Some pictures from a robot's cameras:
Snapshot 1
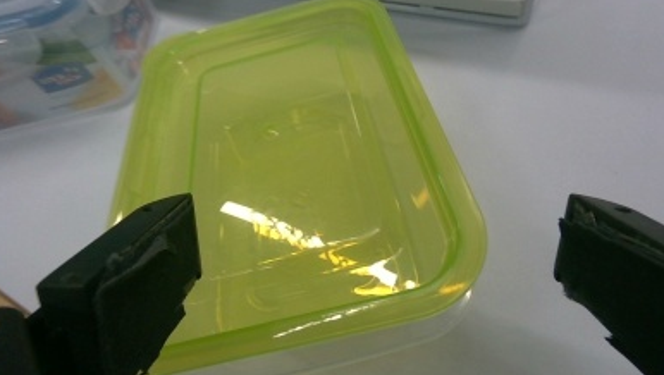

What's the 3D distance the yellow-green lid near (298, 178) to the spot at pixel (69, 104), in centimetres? ~16.0 cm
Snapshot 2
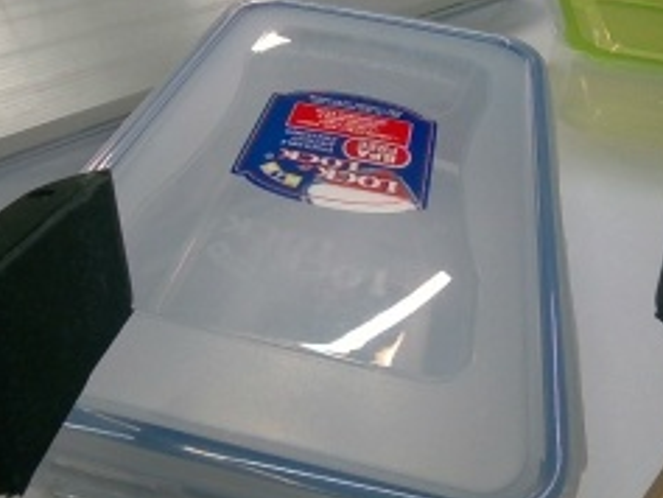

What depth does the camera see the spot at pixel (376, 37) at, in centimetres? ~22.3 cm
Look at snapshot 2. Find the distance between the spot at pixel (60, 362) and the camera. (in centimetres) ~7.9 cm
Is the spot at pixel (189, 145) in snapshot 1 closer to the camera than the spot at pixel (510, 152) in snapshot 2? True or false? false
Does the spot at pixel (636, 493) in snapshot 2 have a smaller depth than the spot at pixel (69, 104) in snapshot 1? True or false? true
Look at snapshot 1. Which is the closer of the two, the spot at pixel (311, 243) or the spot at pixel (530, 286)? the spot at pixel (530, 286)
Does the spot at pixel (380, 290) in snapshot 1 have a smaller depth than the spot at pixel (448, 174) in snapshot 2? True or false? true
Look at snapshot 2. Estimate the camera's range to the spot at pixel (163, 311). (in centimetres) ~13.2 cm
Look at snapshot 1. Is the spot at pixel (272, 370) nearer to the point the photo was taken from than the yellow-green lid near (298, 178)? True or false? true
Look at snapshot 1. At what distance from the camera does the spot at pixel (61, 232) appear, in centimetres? ~19.3 cm
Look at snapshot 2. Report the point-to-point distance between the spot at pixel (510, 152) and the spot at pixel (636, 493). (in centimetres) ~10.8 cm
